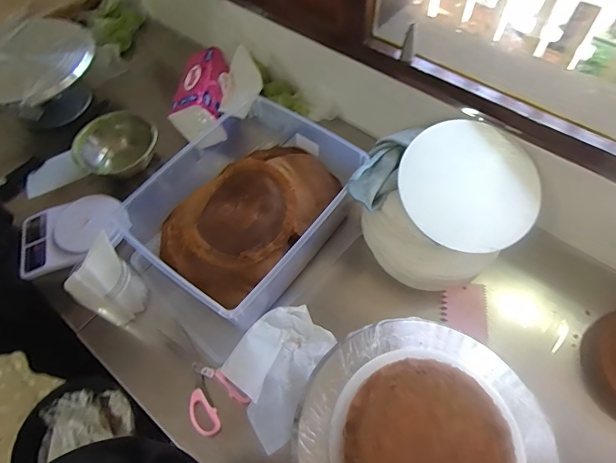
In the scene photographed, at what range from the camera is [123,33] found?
1.105 meters

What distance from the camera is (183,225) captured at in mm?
716

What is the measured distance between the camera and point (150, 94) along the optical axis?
1.147 m

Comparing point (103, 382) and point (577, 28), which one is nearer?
point (103, 382)

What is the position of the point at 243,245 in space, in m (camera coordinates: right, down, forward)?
(-0.104, 0.022, 0.644)

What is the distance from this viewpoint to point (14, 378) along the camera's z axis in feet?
4.502

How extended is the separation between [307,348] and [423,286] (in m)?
0.221

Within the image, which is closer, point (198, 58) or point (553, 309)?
point (553, 309)

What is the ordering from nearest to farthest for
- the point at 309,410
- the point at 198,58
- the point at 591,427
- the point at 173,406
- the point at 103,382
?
1. the point at 309,410
2. the point at 591,427
3. the point at 173,406
4. the point at 198,58
5. the point at 103,382

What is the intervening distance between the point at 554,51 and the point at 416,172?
132.3cm

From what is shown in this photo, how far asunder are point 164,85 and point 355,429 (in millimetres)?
1075

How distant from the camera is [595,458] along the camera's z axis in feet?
1.920

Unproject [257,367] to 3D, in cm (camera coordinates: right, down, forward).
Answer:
(-7.9, 21.2, 62.2)

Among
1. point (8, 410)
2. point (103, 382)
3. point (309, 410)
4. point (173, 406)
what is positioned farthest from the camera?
point (8, 410)

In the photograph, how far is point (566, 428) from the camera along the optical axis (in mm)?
616

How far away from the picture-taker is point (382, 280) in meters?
0.791

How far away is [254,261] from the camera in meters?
0.647

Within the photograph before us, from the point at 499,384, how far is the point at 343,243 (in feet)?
1.121

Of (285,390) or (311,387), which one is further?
(285,390)

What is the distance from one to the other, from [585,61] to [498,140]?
3.961ft

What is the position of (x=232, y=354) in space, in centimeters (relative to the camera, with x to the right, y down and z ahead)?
(-12.0, 19.6, 63.4)

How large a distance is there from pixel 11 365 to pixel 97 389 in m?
0.590

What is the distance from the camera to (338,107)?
845 millimetres
